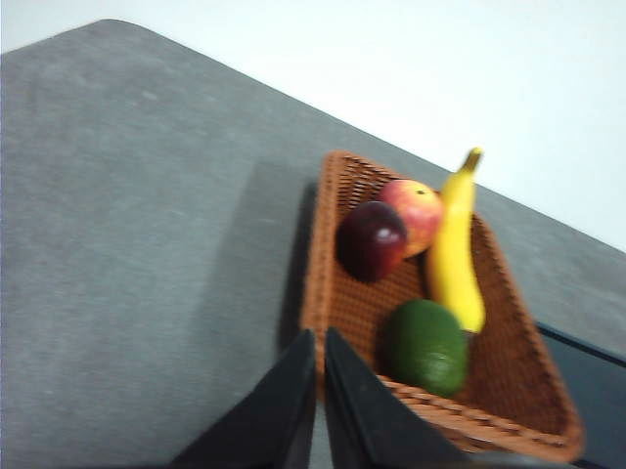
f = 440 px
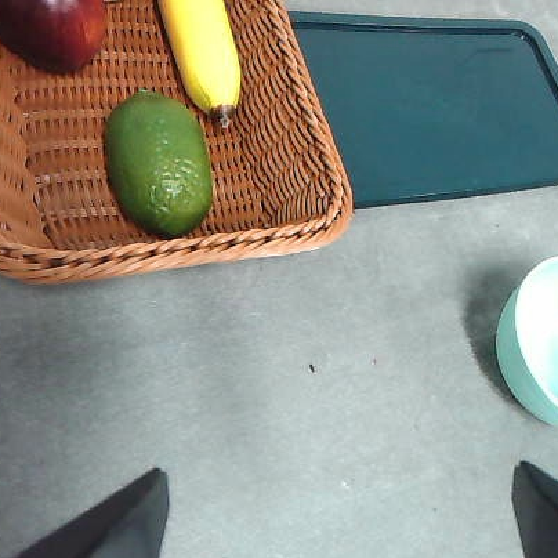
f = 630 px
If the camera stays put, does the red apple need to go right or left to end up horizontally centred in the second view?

right

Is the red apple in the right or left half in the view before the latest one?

right

